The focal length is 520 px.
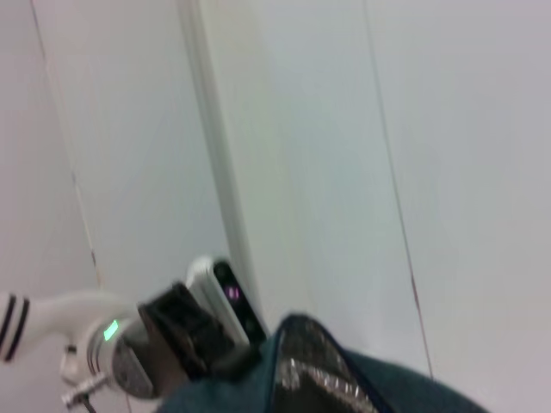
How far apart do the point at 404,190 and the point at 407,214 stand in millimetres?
34

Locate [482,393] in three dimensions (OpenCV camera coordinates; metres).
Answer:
(0.255, 0.235, 0.667)

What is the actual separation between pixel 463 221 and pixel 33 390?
1181mm

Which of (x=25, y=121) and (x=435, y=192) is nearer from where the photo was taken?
(x=435, y=192)

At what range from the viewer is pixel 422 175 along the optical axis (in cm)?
66.5

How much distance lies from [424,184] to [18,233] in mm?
1200

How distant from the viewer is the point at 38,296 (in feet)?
4.814

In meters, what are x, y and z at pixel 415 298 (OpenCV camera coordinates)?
(0.190, 0.127, 0.743)

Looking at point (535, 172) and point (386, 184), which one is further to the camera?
point (386, 184)

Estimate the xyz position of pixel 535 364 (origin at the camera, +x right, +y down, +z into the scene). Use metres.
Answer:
(0.277, 0.170, 0.573)

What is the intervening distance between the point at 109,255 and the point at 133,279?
10.5 cm

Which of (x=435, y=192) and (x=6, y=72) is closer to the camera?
(x=435, y=192)

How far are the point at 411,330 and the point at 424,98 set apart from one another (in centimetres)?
34.6

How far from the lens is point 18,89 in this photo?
1.428m

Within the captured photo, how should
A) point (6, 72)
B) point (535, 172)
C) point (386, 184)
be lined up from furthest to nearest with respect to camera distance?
point (6, 72)
point (386, 184)
point (535, 172)

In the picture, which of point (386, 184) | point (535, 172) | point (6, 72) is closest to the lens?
point (535, 172)

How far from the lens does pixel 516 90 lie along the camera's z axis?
50.8cm

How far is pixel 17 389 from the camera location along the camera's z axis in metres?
1.313

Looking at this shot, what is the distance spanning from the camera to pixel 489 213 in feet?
1.897

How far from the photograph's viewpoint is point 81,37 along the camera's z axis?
1.407 meters

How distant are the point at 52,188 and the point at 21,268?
0.782 feet

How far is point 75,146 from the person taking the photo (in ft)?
4.935

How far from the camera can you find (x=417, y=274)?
0.725 m
